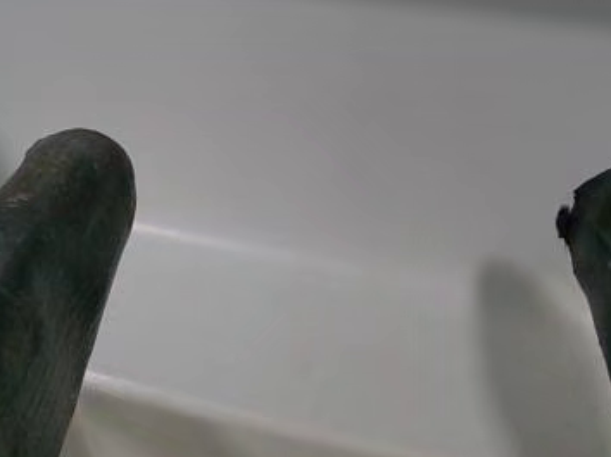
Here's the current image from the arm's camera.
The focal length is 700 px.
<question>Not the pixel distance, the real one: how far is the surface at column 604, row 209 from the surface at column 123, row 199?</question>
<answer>6.5 cm</answer>
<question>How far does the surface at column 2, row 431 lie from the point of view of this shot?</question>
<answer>6.4 cm</answer>
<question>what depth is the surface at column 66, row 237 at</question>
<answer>7.6 cm</answer>
